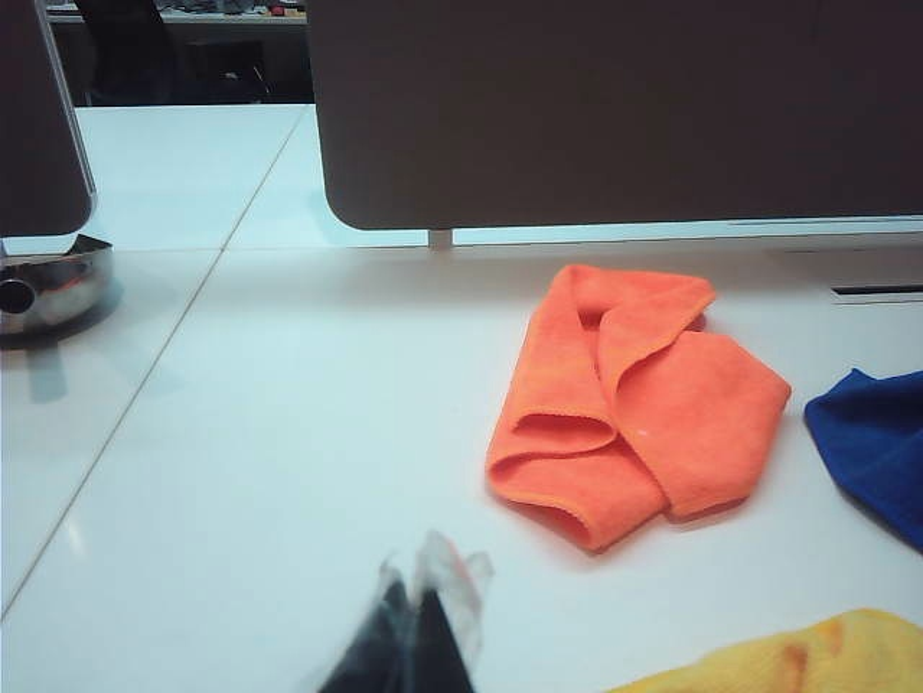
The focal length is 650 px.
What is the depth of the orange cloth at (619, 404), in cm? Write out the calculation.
Real size: about 14.5 cm
Edges: (516, 370), (766, 454)
Apparent size = sqrt((766 - 516)^2 + (454 - 370)^2) = 264 px
Distance from the camera = focal length * real size / apparent size = 650 * 14.5 / 264 = 35.7 cm
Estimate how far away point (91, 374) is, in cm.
42.4
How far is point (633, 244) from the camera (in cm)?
63.2
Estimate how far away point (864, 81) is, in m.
0.574
